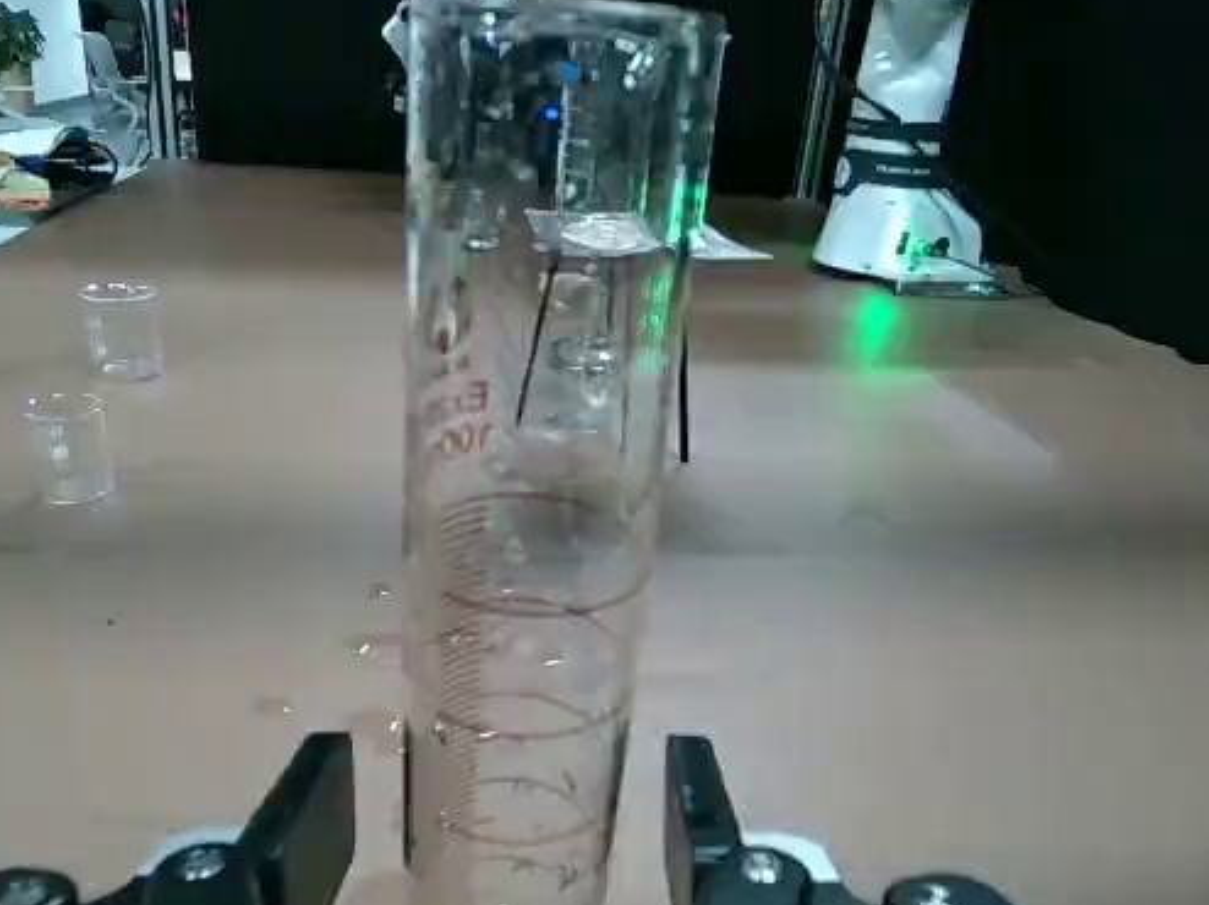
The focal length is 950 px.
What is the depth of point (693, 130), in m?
0.091
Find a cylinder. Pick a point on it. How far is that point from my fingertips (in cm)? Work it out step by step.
Where the fingertips would meet: pixel (512, 774), depth ~ 15.6 cm
Cylinder: pixel (554, 103), depth ~ 8.7 cm
Ahead = object depth - fingertip depth = 8.7 - 15.6 = -6.9 cm
Right of the fingertips ~ 0.8 cm
Down from the fingertips ~ -8.4 cm
Distance = sqrt(ahead**2 + right**2 + down**2) = sqrt((-6.9)**2 + 0.8**2 + (-8.4)**2) = 10.9 cm
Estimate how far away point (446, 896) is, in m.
0.127
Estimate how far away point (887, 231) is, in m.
1.123
